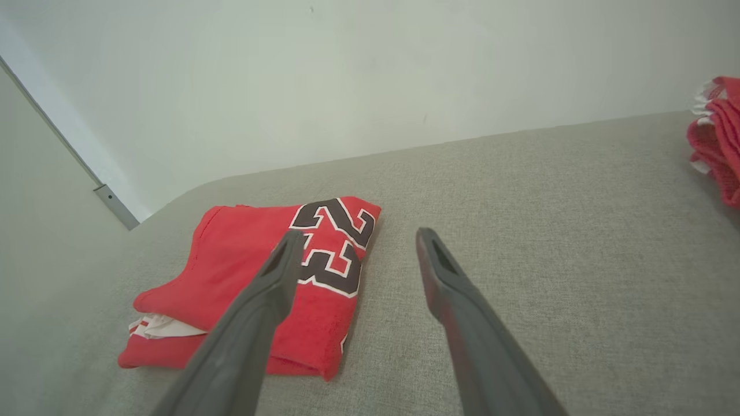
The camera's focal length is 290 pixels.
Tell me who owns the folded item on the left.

I can't tell who owns it from the photo.

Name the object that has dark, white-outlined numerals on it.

A folded red jersey or similar garment

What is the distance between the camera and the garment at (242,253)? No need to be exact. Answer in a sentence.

The distance from the camera to the garment at (242,253) is 247 mm.

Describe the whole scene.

A folded red garment with the number 23 in black and white lies on a grey, fabric-like surface, between and to the left of two dark gripper fingers. Another red and white piece of cloth is partly visible at the right edge. A plain, pale surface rises behind them, with a thin metal strip at the left.

